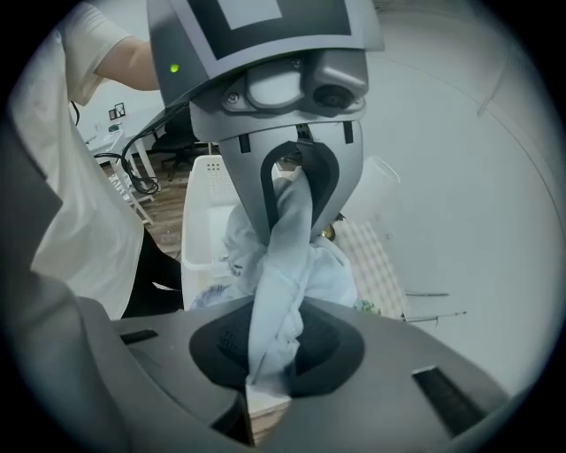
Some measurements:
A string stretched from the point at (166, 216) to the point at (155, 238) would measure 263 mm.
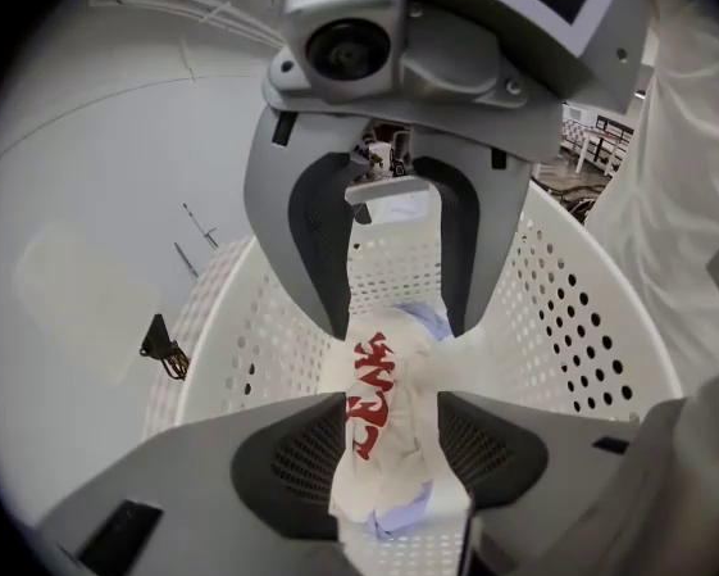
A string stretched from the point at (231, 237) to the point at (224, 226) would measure 139 mm.
